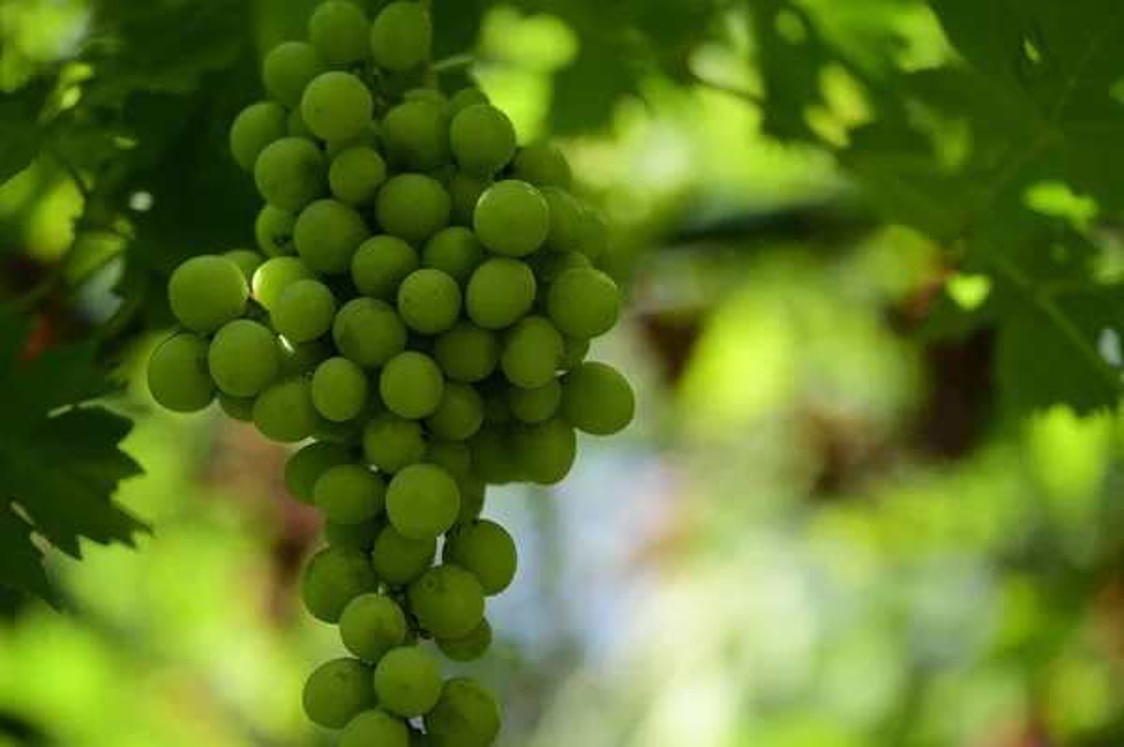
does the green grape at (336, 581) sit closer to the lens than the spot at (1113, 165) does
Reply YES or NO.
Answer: YES.
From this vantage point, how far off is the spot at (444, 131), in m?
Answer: 0.433 m.
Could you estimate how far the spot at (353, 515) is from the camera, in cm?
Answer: 39.8 cm.
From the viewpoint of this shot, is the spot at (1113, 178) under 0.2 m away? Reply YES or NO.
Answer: NO.
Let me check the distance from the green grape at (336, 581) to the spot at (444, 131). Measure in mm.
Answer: 106 mm.
